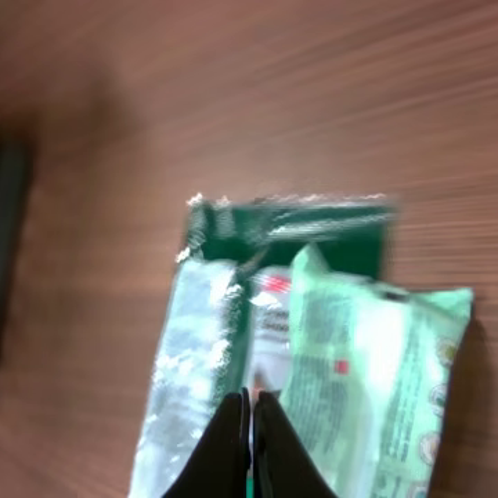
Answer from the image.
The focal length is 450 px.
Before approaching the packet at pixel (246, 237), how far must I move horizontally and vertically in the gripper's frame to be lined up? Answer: Left: 0.3 cm / down: 3.7 cm
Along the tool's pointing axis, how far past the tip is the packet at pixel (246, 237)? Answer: ~18.2 cm
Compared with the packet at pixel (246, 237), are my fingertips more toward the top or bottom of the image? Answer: Bottom
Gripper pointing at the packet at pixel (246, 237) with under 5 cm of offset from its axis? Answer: Yes
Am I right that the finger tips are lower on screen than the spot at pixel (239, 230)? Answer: Yes
